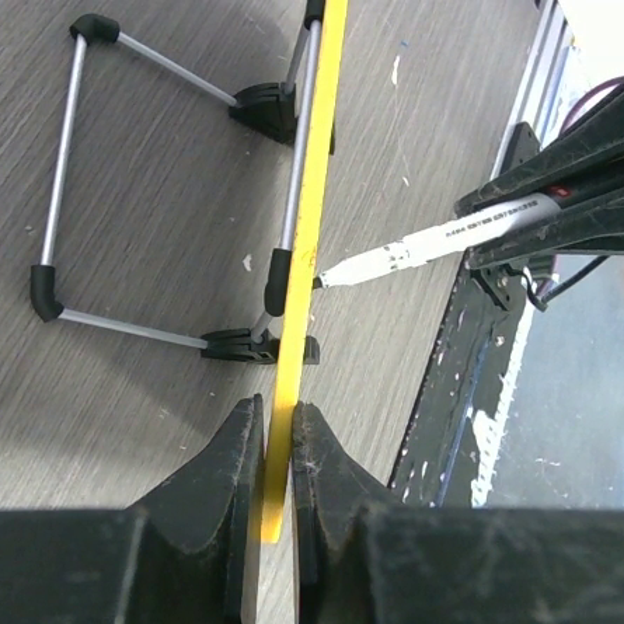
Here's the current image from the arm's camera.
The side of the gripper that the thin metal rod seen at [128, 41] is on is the left.
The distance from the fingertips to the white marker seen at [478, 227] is 9 cm.
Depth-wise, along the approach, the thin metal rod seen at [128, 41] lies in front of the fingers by 24 cm.
